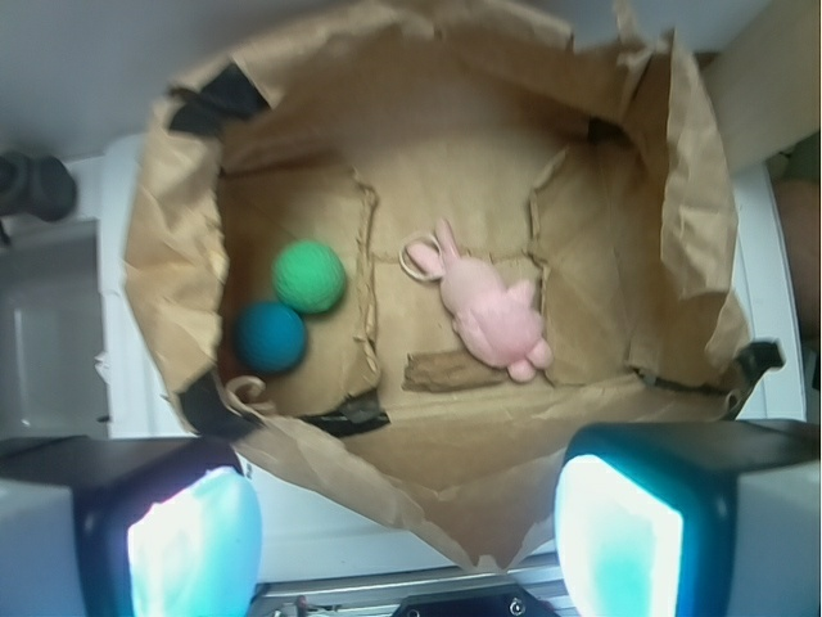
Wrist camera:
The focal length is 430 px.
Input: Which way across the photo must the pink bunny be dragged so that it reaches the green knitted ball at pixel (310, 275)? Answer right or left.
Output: Left
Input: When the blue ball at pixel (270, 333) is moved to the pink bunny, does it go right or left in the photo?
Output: Right
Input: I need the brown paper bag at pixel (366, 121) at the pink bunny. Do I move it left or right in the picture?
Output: Right
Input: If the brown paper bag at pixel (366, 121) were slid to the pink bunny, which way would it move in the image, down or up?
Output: Down
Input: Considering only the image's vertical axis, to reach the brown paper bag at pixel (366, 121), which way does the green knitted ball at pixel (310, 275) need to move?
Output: Up
